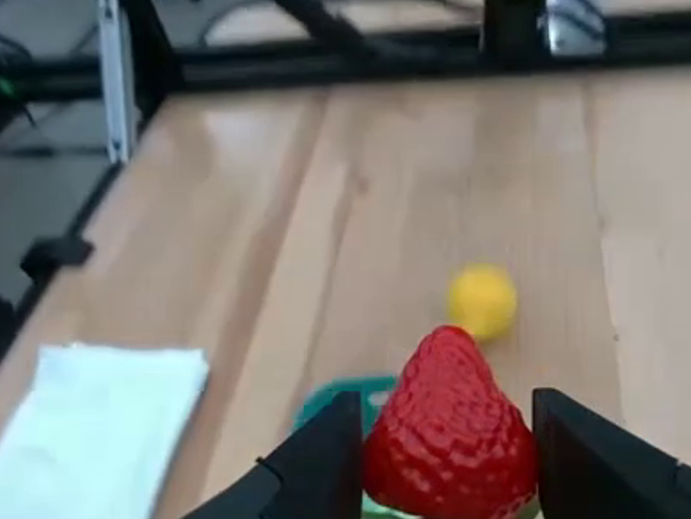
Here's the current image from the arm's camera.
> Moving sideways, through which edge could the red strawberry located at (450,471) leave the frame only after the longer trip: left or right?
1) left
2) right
1) left
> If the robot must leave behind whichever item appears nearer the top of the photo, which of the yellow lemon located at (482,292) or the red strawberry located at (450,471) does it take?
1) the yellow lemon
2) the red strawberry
2) the red strawberry
